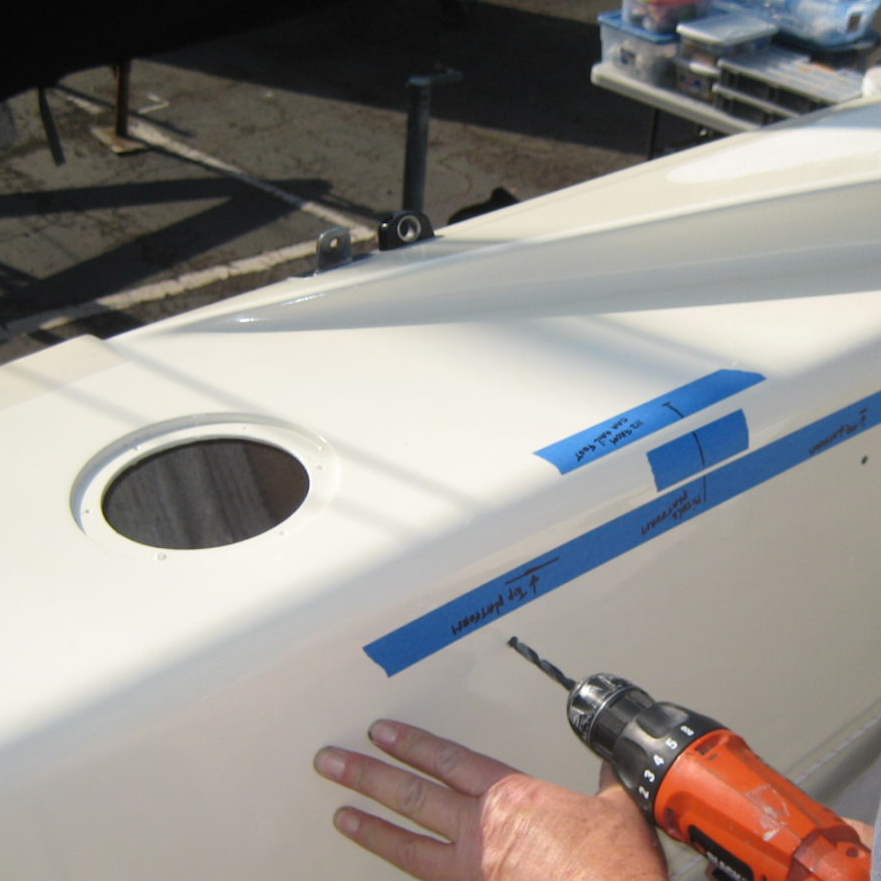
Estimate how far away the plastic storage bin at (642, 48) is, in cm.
221.7
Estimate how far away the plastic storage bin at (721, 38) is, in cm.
207.4
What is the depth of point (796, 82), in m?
2.051
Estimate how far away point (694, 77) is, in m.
2.137
